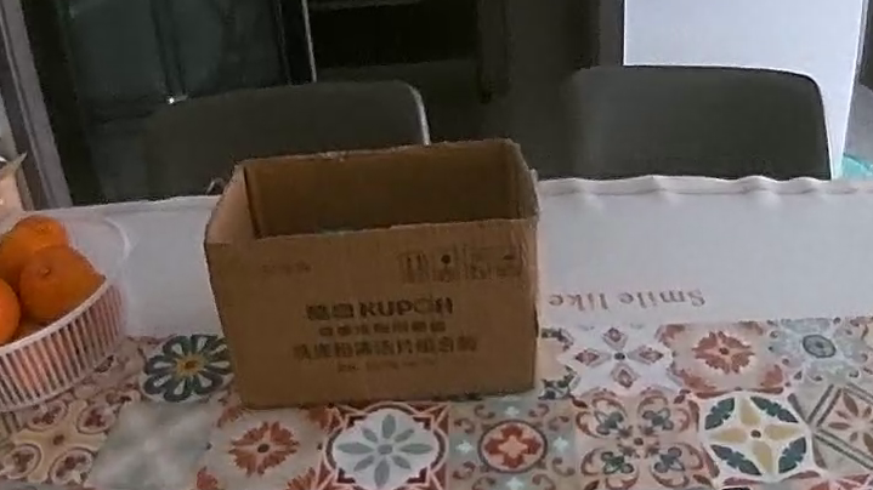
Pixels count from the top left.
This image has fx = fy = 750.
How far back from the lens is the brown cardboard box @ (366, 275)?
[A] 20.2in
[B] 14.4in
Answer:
[A]
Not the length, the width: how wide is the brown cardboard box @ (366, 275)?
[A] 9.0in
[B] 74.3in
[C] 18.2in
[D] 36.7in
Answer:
[A]
